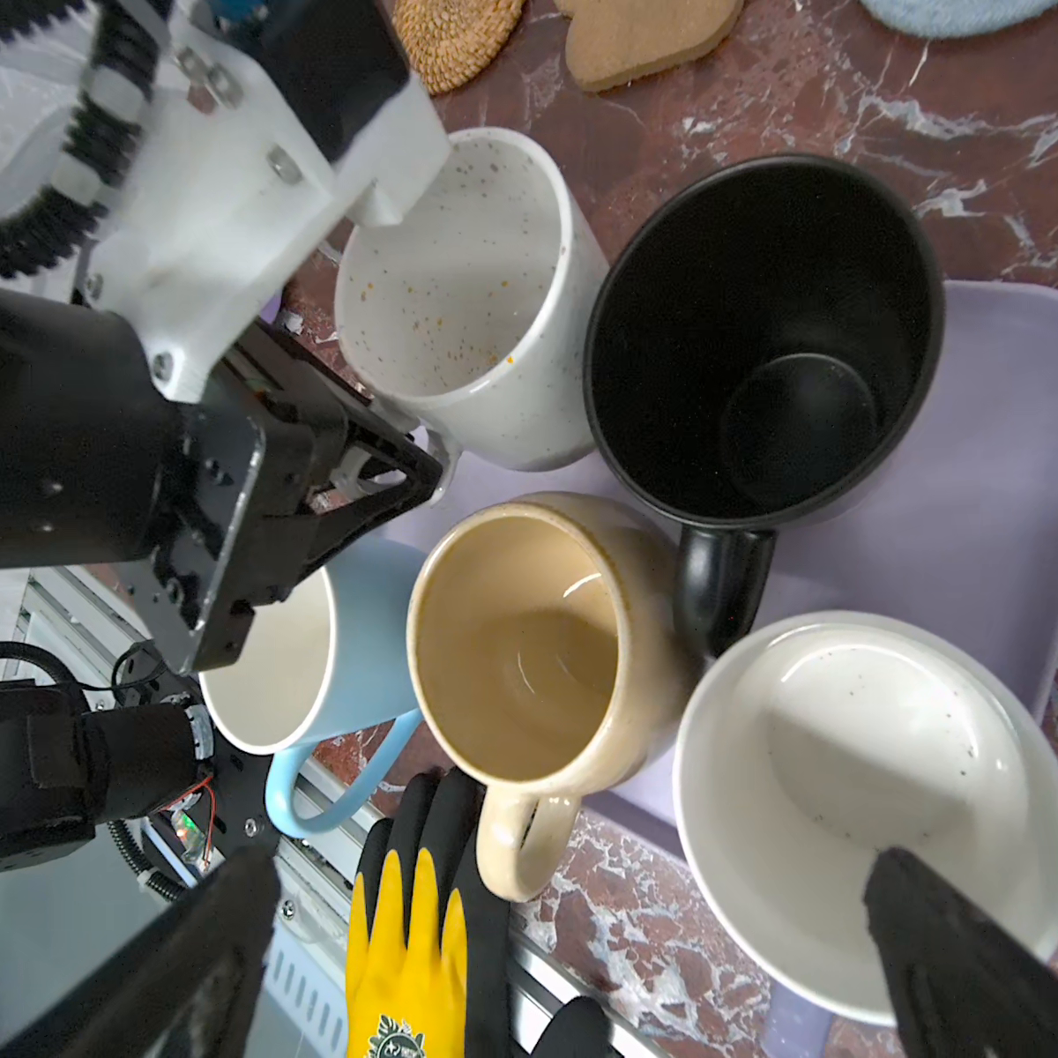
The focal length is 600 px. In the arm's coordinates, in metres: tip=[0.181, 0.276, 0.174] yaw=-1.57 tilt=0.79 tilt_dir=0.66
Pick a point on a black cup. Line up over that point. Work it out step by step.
Black cup: pixel (764, 336)
Spot straight below the gripper: (725, 754)
Gap right in the picture: about 0.008 m
Gap up in the picture: about 0.136 m
Picture right, in the arm's axes = (cos(yaw), sin(yaw)) = (cos(-1.57), sin(-1.57)) = (0.001, -1.000)
Picture up, in the arm's axes = (-sin(yaw), cos(yaw)) = (1.000, 0.001)
Move = gap right * picture right + gap up * picture up = 0.008 * (0.001, -1.000) + 0.136 * (1.000, 0.001) = (0.136, -0.008) m
Goal = tip + move = (0.181, 0.276) + (0.136, -0.008) = (0.317, 0.268) m
Length of the move = sqrt(0.136^2 + (-0.008)^2) = 0.136 m
Already lined up (within 0.02 m)? 0.136 >= 0.02, so no
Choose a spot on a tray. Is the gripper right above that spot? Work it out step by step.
Tray: pixel (958, 548)
Spot straight below the gripper: (725, 754)
Gap right in the picture: about 0.065 m
Gap up in the picture: about 0.060 m
Picture right, in the arm's axes = (cos(yaw), sin(yaw)) = (cos(-1.57), sin(-1.57)) = (0.001, -1.000)
Picture up, in the arm's axes = (-sin(yaw), cos(yaw)) = (1.000, 0.001)
Move = gap right * picture right + gap up * picture up = 0.065 * (0.001, -1.000) + 0.060 * (1.000, 0.001) = (0.060, -0.065) m
Goal = tip + move = (0.181, 0.276) + (0.060, -0.065) = (0.241, 0.211) m
Length of the move = sqrt(0.060^2 + (-0.065)^2) = 0.088 m
Lined up (within 0.02 m)? 0.088 >= 0.02, so no
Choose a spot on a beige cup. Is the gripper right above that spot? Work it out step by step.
Beige cup: pixel (553, 670)
Spot straight below the gripper: (725, 754)
Gap right in the picture: about -0.083 m
Gap up in the picture: about 0.017 m
Picture right, in the arm's axes = (cos(yaw), sin(yaw)) = (cos(-1.57), sin(-1.57)) = (0.001, -1.000)
Picture up, in the arm's axes = (-sin(yaw), cos(yaw)) = (1.000, 0.001)
Move = gap right * picture right + gap up * picture up = -0.083 * (0.001, -1.000) + 0.017 * (1.000, 0.001) = (0.017, 0.083) m
Goal = tip + move = (0.181, 0.276) + (0.017, 0.083) = (0.198, 0.359) m
Length of the move = sqrt(0.017^2 + 0.083^2) = 0.085 m
Lined up (within 0.02 m)? 0.085 >= 0.02, so no
